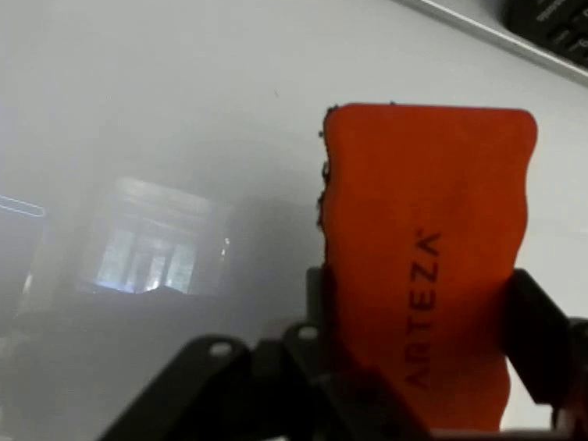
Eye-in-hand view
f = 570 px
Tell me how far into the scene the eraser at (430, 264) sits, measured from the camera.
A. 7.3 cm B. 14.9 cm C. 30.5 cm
B. 14.9 cm

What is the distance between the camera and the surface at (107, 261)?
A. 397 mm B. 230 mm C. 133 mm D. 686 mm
B. 230 mm

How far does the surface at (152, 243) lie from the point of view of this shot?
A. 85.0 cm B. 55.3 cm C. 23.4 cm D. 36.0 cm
C. 23.4 cm

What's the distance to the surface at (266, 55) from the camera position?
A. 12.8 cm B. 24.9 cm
B. 24.9 cm

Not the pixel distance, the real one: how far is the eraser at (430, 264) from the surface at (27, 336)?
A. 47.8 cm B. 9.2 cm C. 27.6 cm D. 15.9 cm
D. 15.9 cm

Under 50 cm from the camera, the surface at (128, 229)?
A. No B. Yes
B. Yes

